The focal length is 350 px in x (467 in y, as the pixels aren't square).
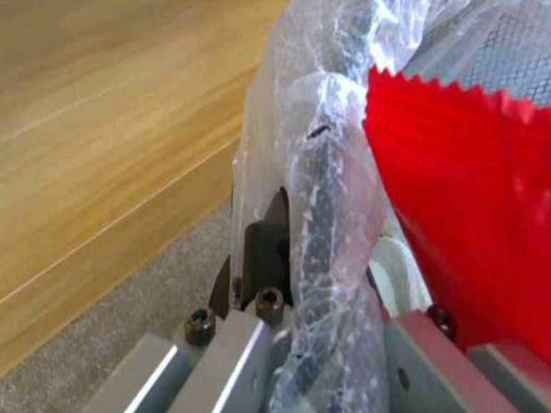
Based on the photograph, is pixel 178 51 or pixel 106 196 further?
pixel 178 51

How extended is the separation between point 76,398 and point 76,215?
132 millimetres

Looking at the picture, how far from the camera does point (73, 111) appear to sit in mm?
377

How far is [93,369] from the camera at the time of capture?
33.5cm

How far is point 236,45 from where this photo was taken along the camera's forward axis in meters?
0.482

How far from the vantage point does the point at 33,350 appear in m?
0.328

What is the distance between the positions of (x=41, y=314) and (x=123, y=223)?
95 millimetres

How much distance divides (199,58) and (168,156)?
13.0 centimetres

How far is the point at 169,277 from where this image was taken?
1.275 ft

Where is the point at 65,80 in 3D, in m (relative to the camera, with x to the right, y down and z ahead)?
(-0.240, -0.108, 0.389)

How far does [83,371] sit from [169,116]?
22.5 centimetres

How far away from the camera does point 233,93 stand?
1.468 feet

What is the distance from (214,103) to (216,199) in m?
0.089

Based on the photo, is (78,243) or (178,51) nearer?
(78,243)

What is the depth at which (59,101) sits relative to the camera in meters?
0.376

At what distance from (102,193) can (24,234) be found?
72 millimetres

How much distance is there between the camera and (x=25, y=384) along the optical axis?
0.316m

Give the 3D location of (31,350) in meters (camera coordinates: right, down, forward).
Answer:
(-0.238, 0.105, 0.325)

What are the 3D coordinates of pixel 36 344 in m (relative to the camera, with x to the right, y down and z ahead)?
(-0.233, 0.101, 0.326)

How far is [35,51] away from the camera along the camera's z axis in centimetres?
38.8

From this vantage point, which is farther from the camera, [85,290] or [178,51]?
[178,51]
